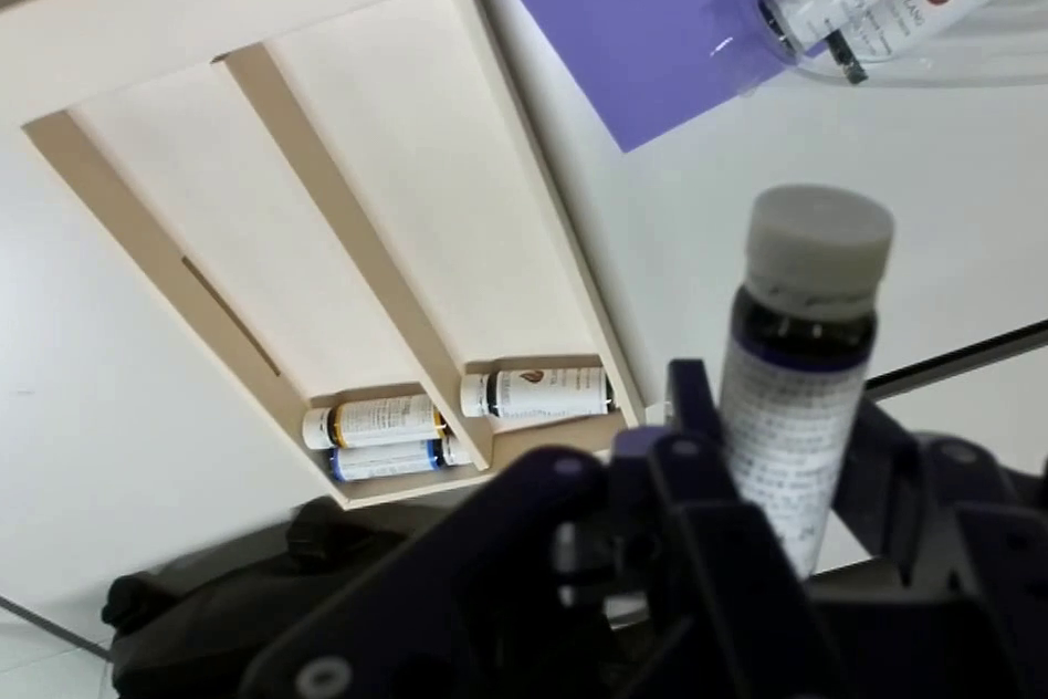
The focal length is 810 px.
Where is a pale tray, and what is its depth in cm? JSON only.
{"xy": [167, 27], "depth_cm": 27.1}
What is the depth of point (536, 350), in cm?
41.6
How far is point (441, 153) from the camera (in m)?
0.338
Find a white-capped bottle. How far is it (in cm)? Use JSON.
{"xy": [805, 387], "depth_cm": 13.1}
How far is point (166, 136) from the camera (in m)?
0.319
